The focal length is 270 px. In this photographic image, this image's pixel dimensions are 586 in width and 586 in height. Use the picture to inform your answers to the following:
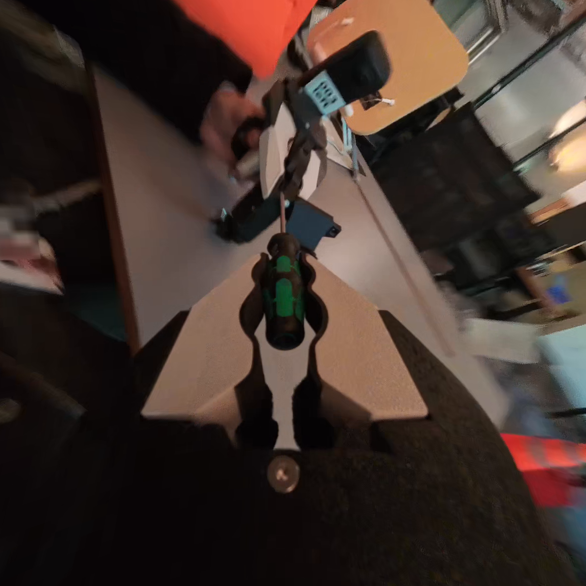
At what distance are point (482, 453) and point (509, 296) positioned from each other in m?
4.329

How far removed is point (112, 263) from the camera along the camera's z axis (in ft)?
0.785

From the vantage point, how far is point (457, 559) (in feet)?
0.137

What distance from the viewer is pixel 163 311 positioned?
0.770 feet

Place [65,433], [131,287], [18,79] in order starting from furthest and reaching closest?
[18,79] → [131,287] → [65,433]

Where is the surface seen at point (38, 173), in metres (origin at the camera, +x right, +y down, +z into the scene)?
(-0.224, -0.105, 0.231)

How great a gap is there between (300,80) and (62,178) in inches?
10.17

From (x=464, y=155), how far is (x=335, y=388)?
125.0 centimetres

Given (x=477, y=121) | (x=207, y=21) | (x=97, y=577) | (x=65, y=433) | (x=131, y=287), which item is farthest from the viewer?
(x=477, y=121)

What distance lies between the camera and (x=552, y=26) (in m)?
4.105

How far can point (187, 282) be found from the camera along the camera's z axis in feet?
0.862

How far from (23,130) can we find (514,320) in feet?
14.311

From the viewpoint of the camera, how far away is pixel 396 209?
113.3 centimetres

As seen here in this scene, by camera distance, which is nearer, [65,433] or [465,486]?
[465,486]

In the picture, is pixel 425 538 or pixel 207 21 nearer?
pixel 425 538

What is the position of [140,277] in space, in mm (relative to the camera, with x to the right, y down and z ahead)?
(-134, -14, 234)

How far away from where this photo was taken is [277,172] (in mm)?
225

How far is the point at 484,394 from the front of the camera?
61.3 cm

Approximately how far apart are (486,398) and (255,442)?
597mm

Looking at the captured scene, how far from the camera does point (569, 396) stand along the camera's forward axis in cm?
470.0

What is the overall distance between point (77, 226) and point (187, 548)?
11.18 inches

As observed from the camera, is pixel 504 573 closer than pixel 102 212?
Yes

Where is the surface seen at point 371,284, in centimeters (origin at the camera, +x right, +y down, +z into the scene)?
(14.7, -1.8, 51.8)
